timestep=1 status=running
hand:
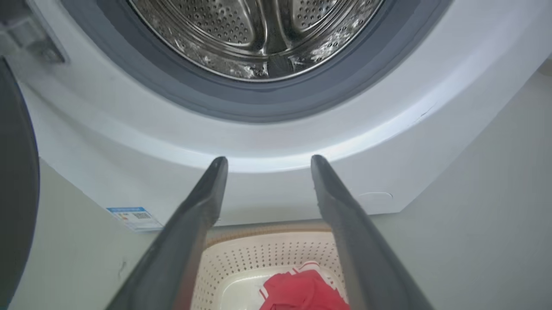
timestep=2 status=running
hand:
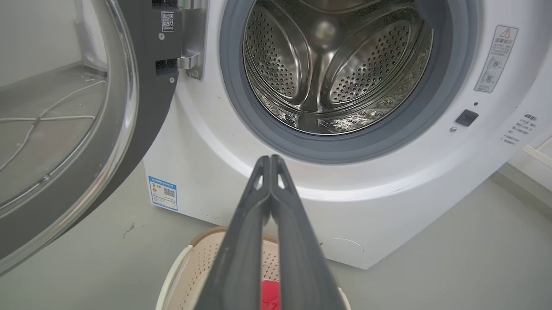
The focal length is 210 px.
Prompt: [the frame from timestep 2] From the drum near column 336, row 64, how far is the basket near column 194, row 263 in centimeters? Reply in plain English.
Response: The distance from the drum near column 336, row 64 to the basket near column 194, row 263 is 66.2 cm.

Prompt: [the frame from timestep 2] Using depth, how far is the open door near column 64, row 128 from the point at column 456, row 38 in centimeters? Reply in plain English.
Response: A string stretched from the open door near column 64, row 128 to the point at column 456, row 38 would measure 46.4 cm.

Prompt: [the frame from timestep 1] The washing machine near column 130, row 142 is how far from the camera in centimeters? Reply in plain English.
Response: Along the camera's viewing axis, the washing machine near column 130, row 142 is 26.5 cm out.

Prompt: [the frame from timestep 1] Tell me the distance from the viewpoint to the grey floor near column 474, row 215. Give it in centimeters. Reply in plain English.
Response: The camera sees the grey floor near column 474, row 215 at a depth of 50.9 cm.

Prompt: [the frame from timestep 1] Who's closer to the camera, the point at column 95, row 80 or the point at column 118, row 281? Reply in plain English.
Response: Between the point at column 95, row 80 and the point at column 118, row 281, the lens is nearest to the point at column 95, row 80.

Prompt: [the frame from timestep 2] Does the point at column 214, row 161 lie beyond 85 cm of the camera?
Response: No

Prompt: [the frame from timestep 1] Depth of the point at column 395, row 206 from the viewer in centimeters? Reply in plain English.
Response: The estimated depth of the point at column 395, row 206 from the camera is 45.5 cm.

